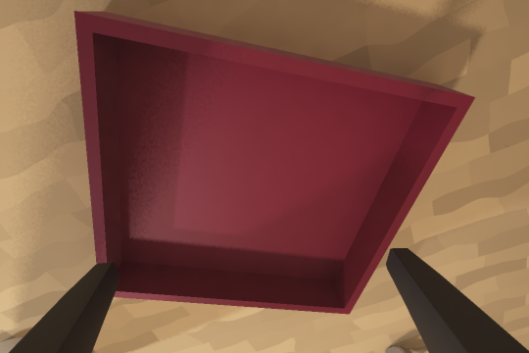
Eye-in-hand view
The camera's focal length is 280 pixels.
Robot, how far forward along the gripper's pointing direction is point x=525, y=341 from your fingertips?
a: 0.132 m b: 0.086 m
Answer: b: 0.086 m
TCP to the tray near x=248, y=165, side/vertical/depth components?
Answer: Left 0.000 m, up 0.001 m, forward 0.076 m.
Along the approach direction, how far must the gripper still advance to reach point x=335, y=71?
a: 0.053 m b: 0.089 m
Answer: a: 0.053 m
After going 0.04 m forward, am I still short of point x=505, y=305?
a: No b: Yes
Answer: b: Yes
